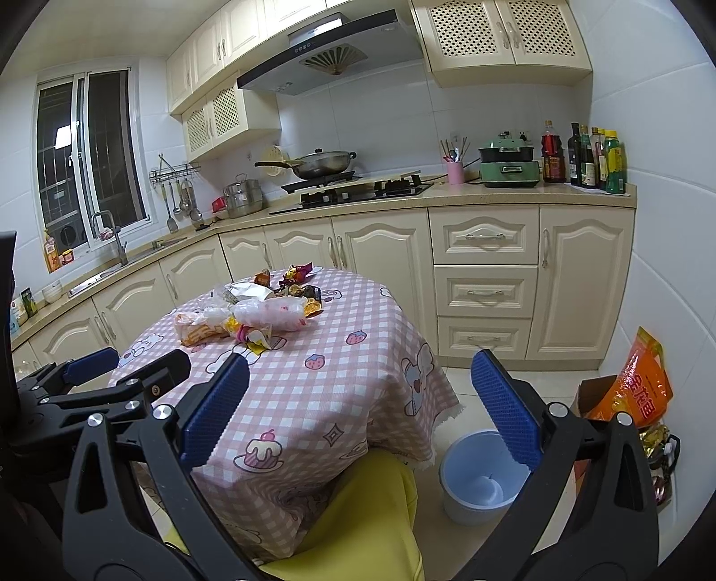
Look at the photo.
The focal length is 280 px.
(1) How far does the camera sit from pixel (x=219, y=127) in feet? Reply in plain English.
Solution: 4.9 ft or so.
(2) Can you measure pixel (x=228, y=235) to pixel (x=162, y=230) in feet? Reply in plain English.
Solution: Looks like 2.4 ft.
(3) Where along the depth axis is pixel (x=162, y=230), counting from the camera in feet? Reply in plain English.
Solution: I'd estimate 5.3 ft.
(4) Please tell me the depth of pixel (x=205, y=227) as seen from the camera. Use feet. Reply in plain English.
Solution: 5.6 ft.
